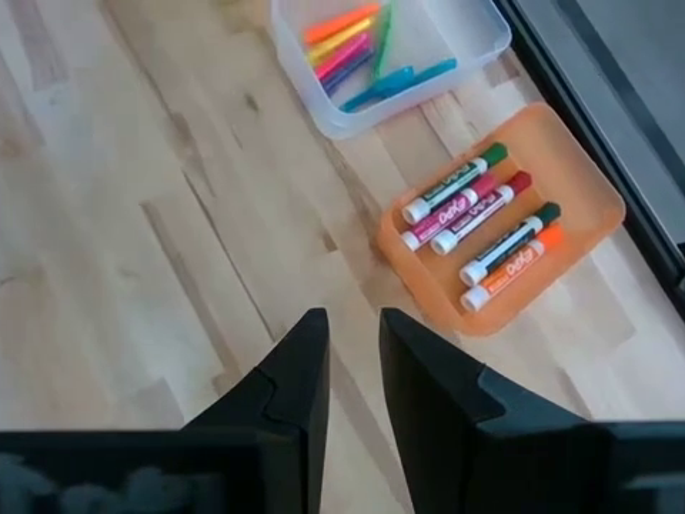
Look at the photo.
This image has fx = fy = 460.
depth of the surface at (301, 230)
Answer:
40.5 centimetres
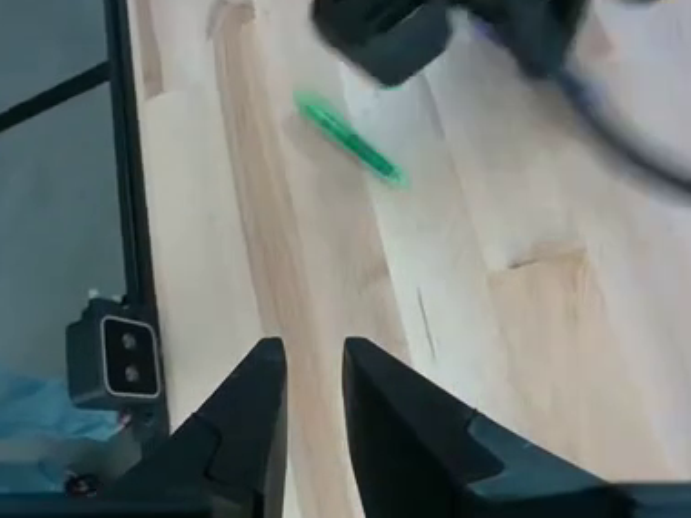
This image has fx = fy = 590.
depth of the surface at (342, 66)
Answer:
35.4 centimetres
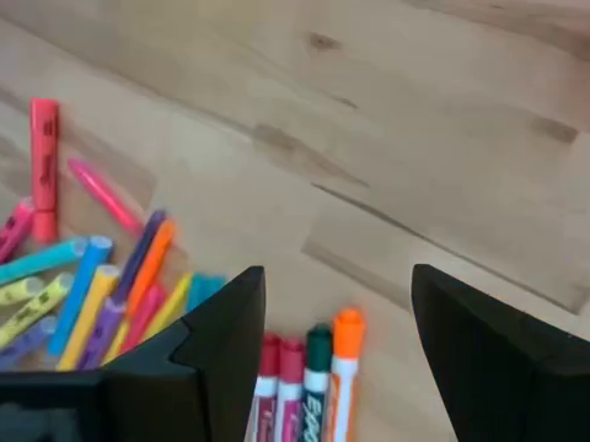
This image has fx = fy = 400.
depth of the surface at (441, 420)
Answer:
23.9 centimetres
